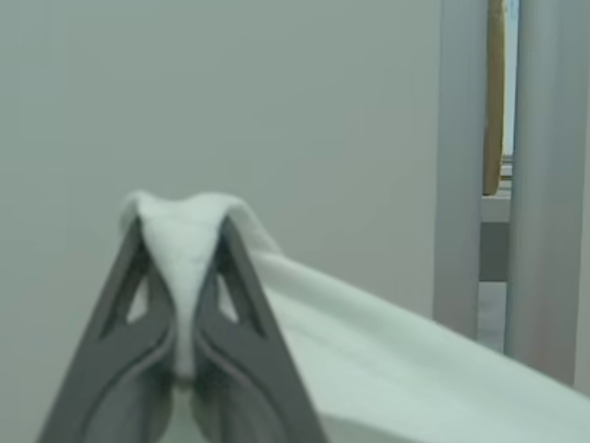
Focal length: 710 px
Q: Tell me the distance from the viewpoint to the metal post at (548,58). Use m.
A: 0.447 meters
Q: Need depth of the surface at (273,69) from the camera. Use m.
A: 0.416 meters
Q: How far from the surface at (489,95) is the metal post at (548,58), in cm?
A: 4.0 centimeters
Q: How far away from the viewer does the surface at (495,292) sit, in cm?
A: 44.9 centimeters
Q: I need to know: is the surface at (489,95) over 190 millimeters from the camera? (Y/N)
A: Y
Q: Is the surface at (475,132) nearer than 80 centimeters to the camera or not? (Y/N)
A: Y
